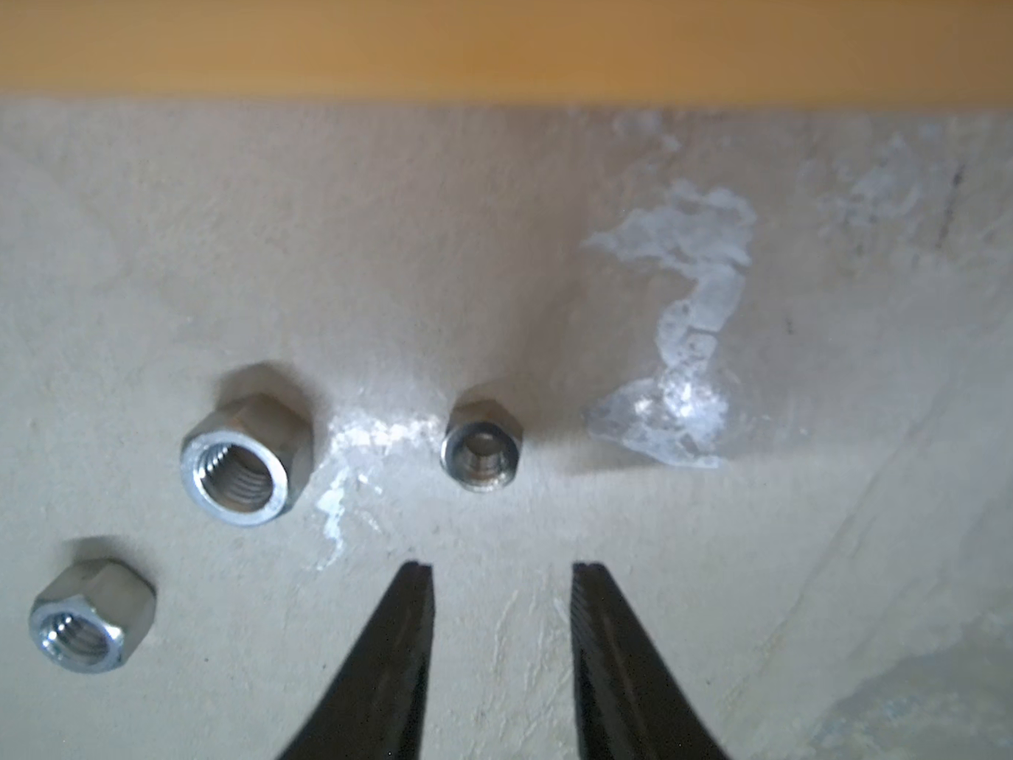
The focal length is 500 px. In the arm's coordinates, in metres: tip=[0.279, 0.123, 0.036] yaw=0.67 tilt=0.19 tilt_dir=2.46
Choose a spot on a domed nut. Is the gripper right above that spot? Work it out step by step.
Domed nut: pixel (483, 438)
Going straight down, the gripper lands at: (509, 501)
Error right in the image ≈ -0.006 m
Error up in the image ≈ 0.018 m
Image right, in the arm's axes = (cos(yaw), sin(yaw)) = (cos(0.67), sin(0.67)) = (0.784, 0.621)
Image up, in the arm's axes = (-sin(yaw), cos(yaw)) = (-0.621, 0.784)
Move = error right × image right + error up × image up = -0.006 × (0.784, 0.621) + 0.018 × (-0.621, 0.784) = (-0.016, 0.010) m
Target = tip + move = (0.279, 0.123) + (-0.016, 0.010) = (0.263, 0.133) m
Distance to move = √((-0.016)² + 0.010²) = 0.019 m
Lined up (within 0.02 m)? 0.019 < 0.02, so yes
